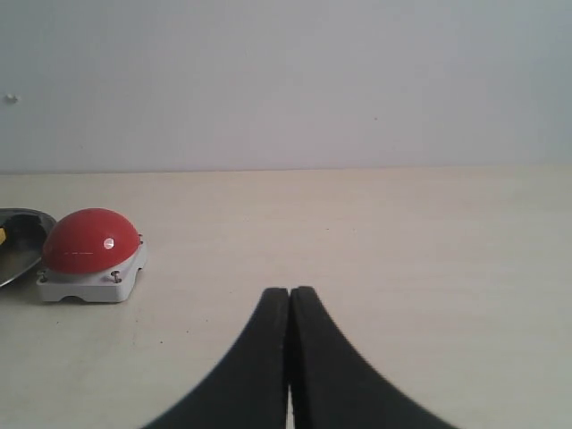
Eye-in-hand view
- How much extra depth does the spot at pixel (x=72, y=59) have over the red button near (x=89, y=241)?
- ~8.8 in
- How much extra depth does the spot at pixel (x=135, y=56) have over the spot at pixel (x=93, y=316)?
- ~8.6 in
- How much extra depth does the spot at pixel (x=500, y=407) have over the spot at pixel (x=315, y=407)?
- ~10.2 in
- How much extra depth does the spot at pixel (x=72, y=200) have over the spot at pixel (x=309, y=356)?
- ~21.8 in
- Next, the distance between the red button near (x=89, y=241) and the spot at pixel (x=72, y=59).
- ~13.8 in
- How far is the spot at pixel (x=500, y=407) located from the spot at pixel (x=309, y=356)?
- ~12.2 in
